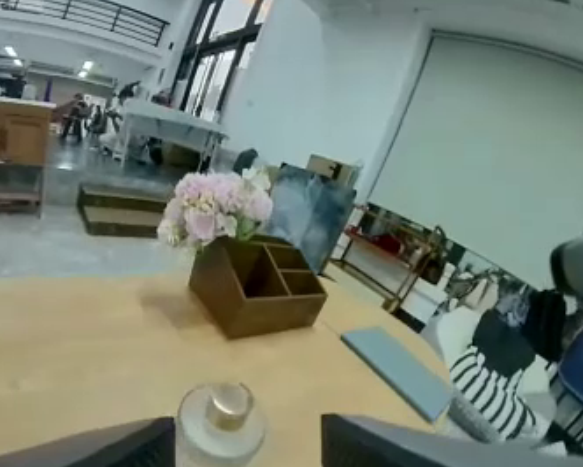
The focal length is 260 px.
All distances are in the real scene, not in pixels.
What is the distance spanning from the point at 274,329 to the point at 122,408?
0.259 metres

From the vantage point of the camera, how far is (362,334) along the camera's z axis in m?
0.510

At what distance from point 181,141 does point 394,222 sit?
2.317 metres

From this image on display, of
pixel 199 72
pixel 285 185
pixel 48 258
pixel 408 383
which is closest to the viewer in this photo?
pixel 408 383

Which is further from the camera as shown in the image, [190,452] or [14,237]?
[14,237]

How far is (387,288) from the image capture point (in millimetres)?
2028

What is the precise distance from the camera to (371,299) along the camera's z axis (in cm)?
188.7

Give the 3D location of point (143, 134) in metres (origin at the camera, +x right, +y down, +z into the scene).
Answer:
(-1.548, -1.134, 2.568)

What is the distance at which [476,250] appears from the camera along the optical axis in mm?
1822

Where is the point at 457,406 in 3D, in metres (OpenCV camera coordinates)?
(0.772, 0.721, 0.953)

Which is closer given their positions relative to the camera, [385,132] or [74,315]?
[74,315]

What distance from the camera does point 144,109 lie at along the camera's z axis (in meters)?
2.296

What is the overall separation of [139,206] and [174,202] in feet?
5.773

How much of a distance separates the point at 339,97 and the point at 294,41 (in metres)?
1.056

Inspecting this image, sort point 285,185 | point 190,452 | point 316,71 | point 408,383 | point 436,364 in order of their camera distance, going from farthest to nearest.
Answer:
point 316,71, point 285,185, point 436,364, point 408,383, point 190,452

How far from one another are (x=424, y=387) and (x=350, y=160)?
2.151 metres

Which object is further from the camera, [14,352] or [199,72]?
[199,72]

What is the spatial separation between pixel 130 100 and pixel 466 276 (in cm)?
319.2

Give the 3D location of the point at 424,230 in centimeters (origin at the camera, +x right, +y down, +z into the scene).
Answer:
(104.6, -4.3, 206.0)

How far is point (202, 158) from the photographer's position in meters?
3.107

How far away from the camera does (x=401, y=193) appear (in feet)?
7.202

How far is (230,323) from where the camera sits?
34.6cm

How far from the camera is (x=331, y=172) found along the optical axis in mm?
2363
